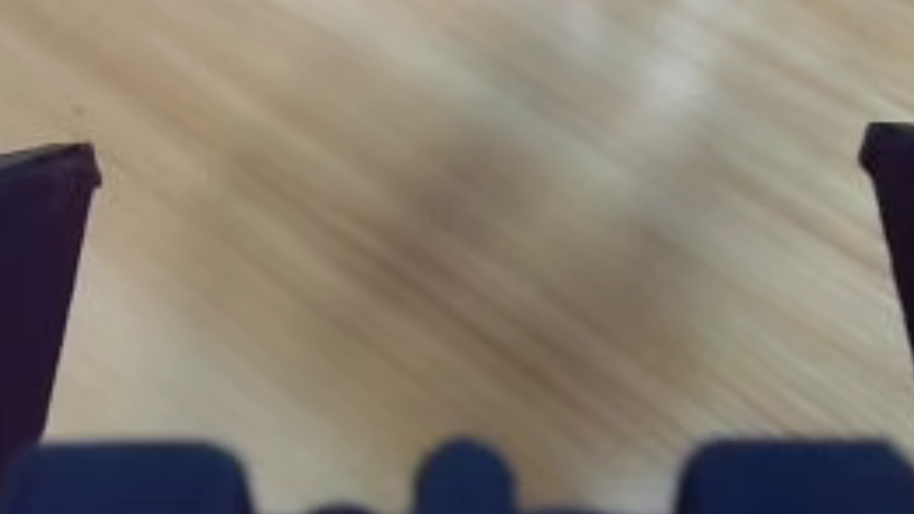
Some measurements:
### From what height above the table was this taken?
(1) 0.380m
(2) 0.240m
2

